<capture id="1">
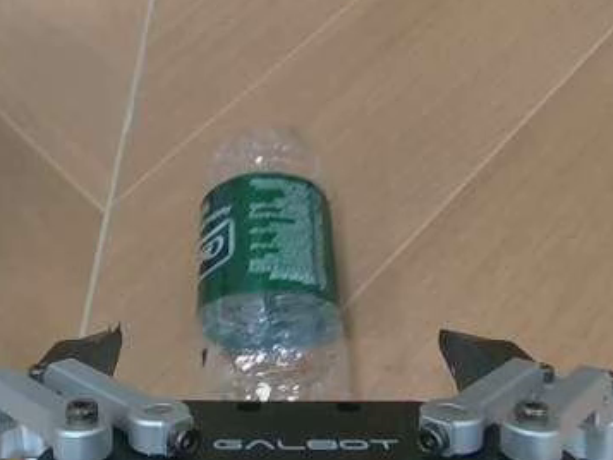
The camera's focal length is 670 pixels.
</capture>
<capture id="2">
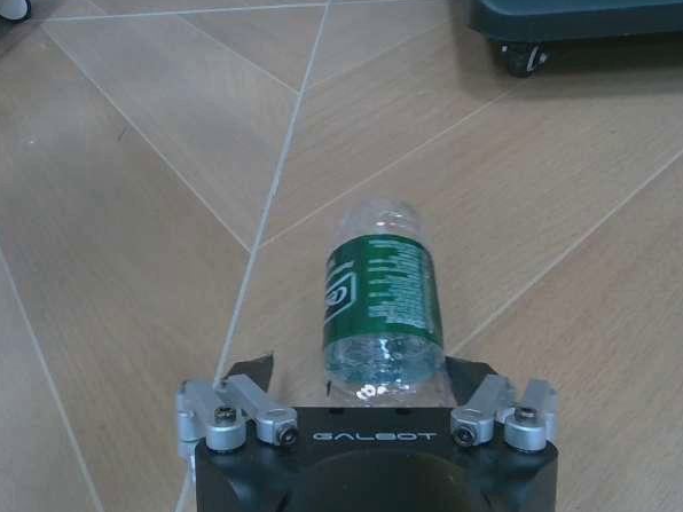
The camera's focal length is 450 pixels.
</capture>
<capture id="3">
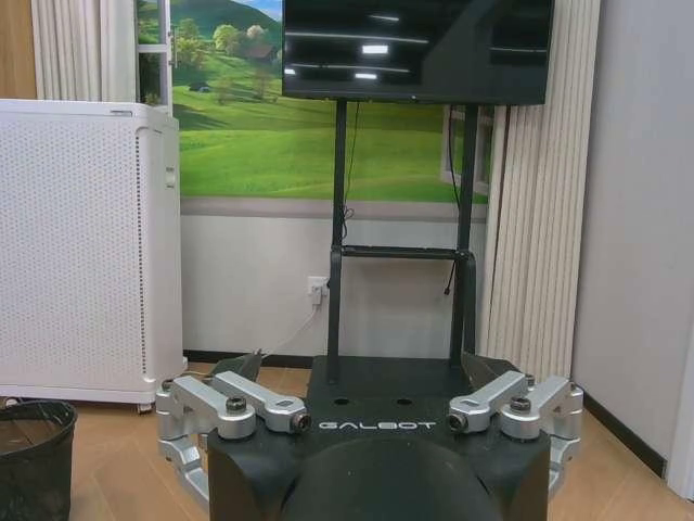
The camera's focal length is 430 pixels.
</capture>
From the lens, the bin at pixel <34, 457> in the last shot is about 35 inches away.
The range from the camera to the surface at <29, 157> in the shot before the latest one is 16 inches.
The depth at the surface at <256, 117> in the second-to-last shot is 16 inches.
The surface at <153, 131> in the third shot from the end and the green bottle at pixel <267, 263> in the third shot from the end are 7 inches apart.
